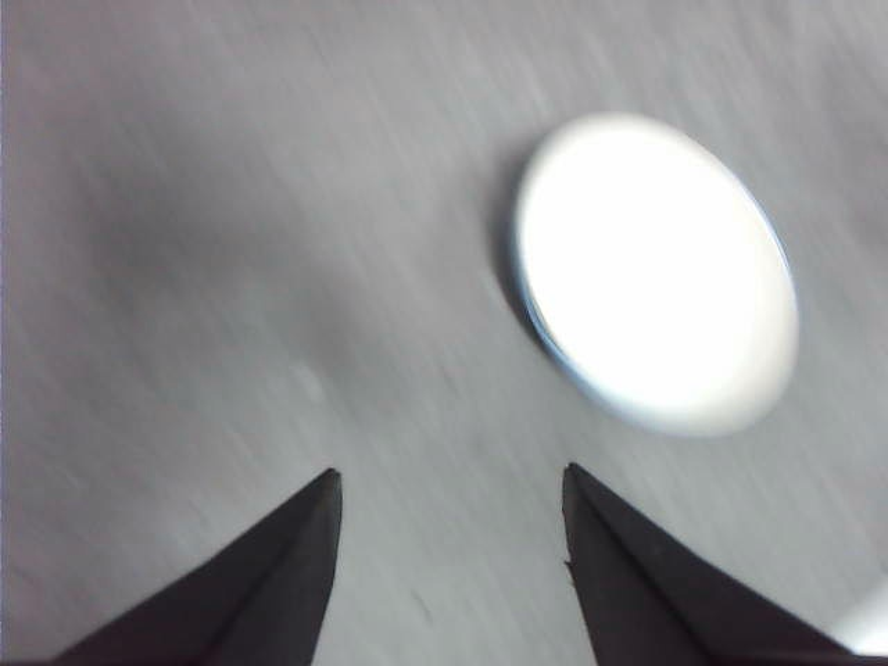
Right or left: which way to slide the gripper toward the white plate near (659, 269)? Reply in plain English. Answer: The answer is right.
Forward gap along the tool axis between gripper tips and the white plate near (659, 269) in centimeters? Round it. Reply in plain English. Answer: Close to 32cm.
